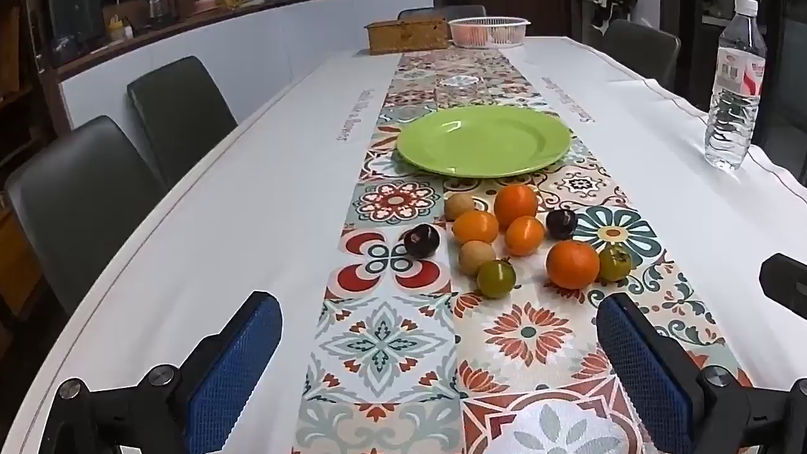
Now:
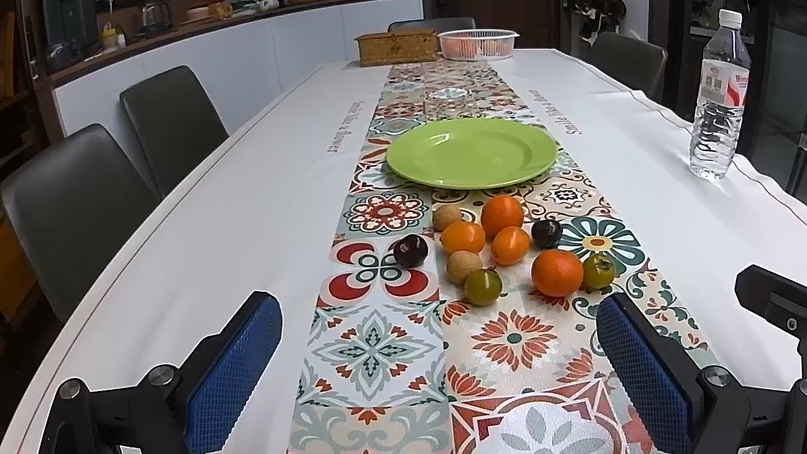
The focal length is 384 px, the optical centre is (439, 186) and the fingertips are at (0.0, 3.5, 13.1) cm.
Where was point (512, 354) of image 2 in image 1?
[526, 349]
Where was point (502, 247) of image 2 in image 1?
[516, 238]
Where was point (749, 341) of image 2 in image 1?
[767, 336]
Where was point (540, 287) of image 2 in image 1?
[555, 279]
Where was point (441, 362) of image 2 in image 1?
[453, 356]
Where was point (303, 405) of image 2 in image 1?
[309, 400]
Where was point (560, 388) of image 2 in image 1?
[575, 384]
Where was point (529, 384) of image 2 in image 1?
[543, 380]
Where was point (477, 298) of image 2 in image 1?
[490, 290]
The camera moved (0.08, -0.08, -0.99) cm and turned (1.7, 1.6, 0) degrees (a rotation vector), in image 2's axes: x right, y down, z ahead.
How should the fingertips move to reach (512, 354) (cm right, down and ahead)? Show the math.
Same point in image 1: (526, 349)
Lens distortion: small
Corrected for the turn = (526, 349) rotated by (-1.7, -1.6, 0) degrees = (516, 362)
Disparity in y = 362 − 354 = 8 px, too small to triangulate
Depth by eye ≈ 23.7 cm
Right of the camera ≈ 4.9 cm
Down from the camera ≈ 11.3 cm
Offset = (right, down, depth) − fingertips = (4.9, 11.3, 23.7) − (0.0, 3.5, 13.1) = (4.9, 7.8, 10.6) cm
Would the fingertips close on that exact spot? no
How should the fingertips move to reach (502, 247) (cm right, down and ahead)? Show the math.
Same point in image 1: (516, 238)
Lens distortion: small
Corrected for the turn = (516, 238) rotated by (-1.7, -1.6, 0) degrees = (505, 249)
Disparity in x = 505 − 502 = 3 px, too small to triangulate
Depth by eye ≈ 30.7 cm
Right of the camera ≈ 5.2 cm
Down from the camera ≈ 5.0 cm
Offset = (right, down, depth) − fingertips = (5.2, 5.0, 30.7) − (0.0, 3.5, 13.1) = (5.2, 1.5, 17.6) cm
Would the fingertips close on that exact spot? no
